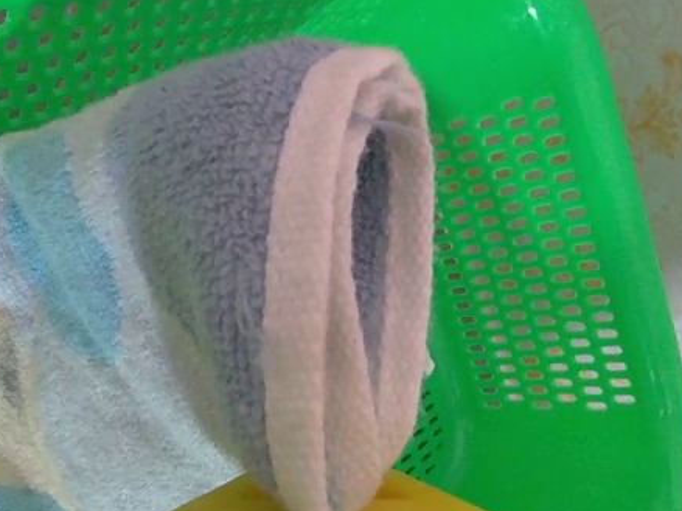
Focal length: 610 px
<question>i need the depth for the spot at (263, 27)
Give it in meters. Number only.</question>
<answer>0.174</answer>
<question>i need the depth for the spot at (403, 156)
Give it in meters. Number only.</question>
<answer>0.080</answer>
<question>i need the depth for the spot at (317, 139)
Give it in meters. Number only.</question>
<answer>0.068</answer>
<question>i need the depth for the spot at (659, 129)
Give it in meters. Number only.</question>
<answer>0.277</answer>
